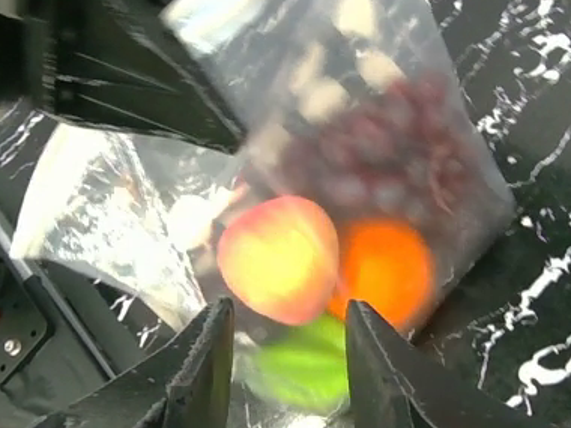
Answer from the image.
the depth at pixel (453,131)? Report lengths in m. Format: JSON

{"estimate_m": 0.321}

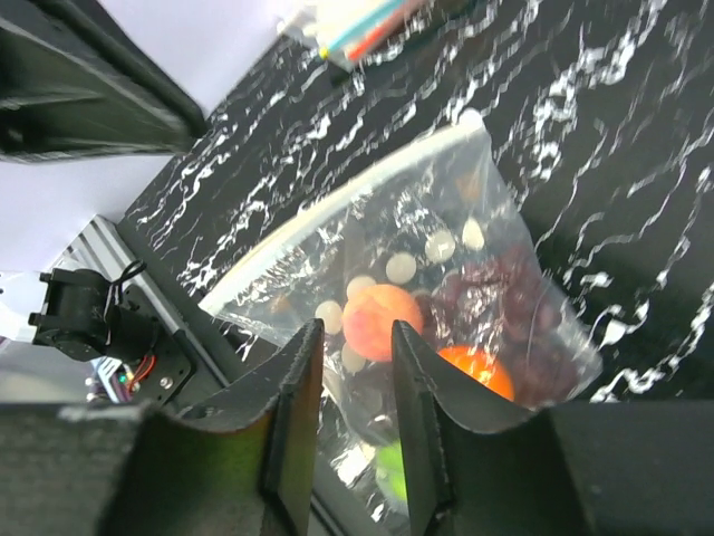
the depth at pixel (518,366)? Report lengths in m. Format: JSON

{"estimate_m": 0.362}

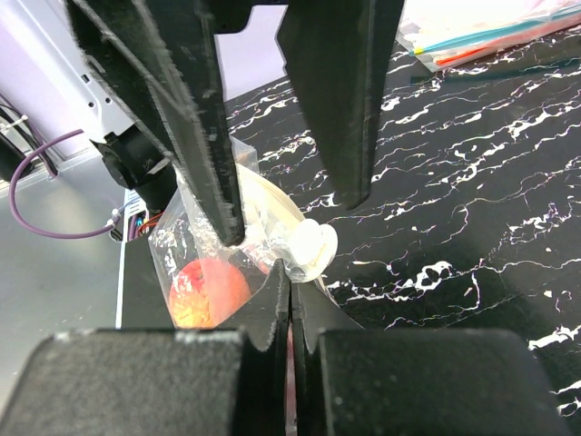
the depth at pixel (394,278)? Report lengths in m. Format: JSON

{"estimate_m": 0.363}

